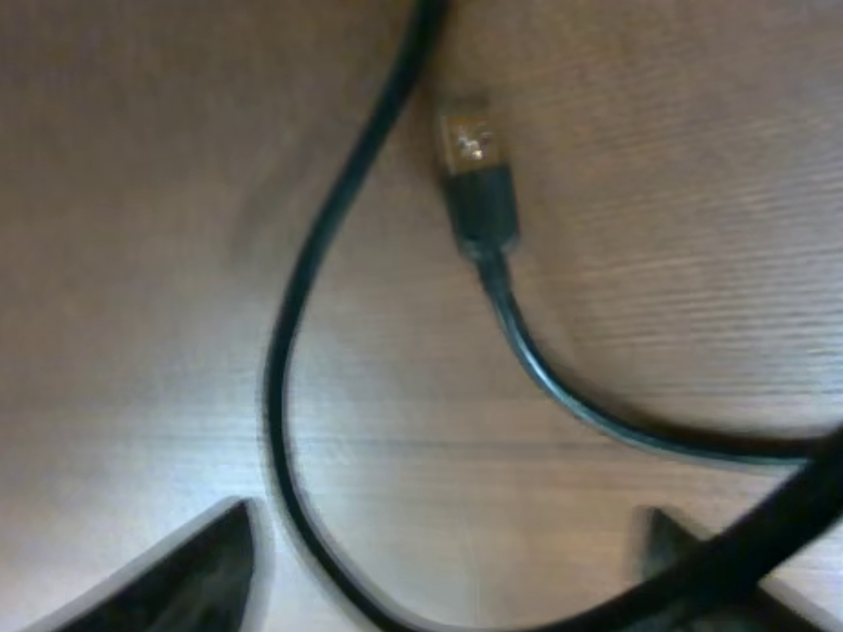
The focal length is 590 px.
Query: In this picture, how far from the camera is the gold-tipped plug near <471, 146>? Measure in centimeters. A rough figure will do.
Result: That's 13 cm.
